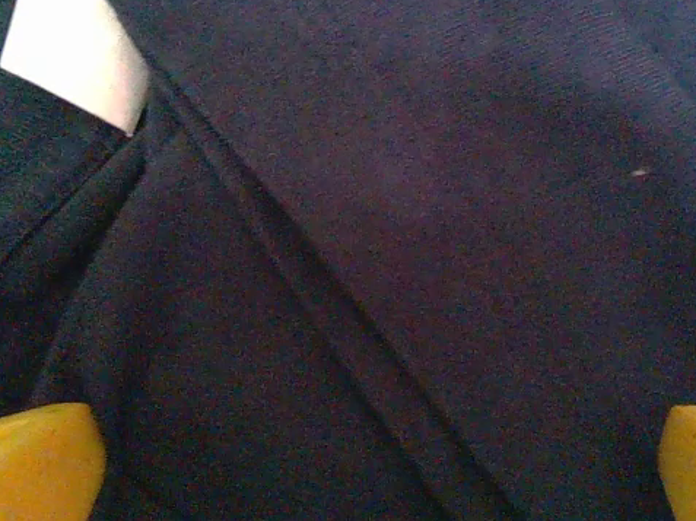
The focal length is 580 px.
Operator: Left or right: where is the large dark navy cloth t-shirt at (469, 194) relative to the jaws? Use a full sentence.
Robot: To reach the large dark navy cloth t-shirt at (469, 194), the hand has to go right.
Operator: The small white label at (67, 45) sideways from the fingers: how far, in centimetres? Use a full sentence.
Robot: Laterally, the small white label at (67, 45) lies away from the gripper tips by 5.2 cm left.
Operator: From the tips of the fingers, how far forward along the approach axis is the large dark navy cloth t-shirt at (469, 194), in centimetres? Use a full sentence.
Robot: In the pointing direction, the distance still to close between the jaws and the large dark navy cloth t-shirt at (469, 194) is 2.4 cm.
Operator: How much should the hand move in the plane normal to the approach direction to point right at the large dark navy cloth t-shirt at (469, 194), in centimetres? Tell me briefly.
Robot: It's 1.6 cm right and 3.2 cm up.
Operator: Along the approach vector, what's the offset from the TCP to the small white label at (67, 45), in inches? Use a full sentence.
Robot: The approach-axis offset between the TCP and the small white label at (67, 45) is 1.2 in.
